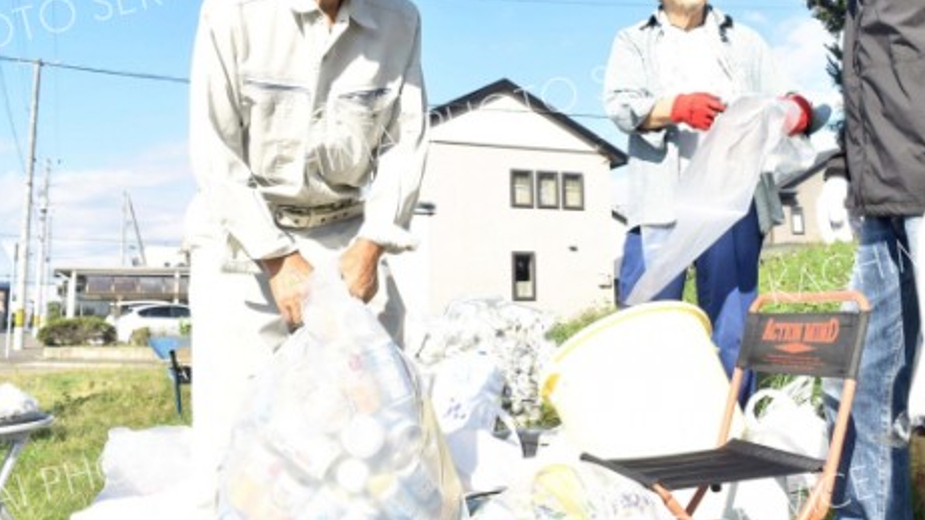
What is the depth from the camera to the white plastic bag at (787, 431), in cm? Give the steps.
Edges: (793, 378), (793, 491)
True span across the view ≈ 33.0 cm
Span in the image = 491 - 378 = 113 px
Focal length ≈ 1030 px
Distance = focal length · true span / span in the image = 1030 · 33.0 / 113 = 300.8 cm
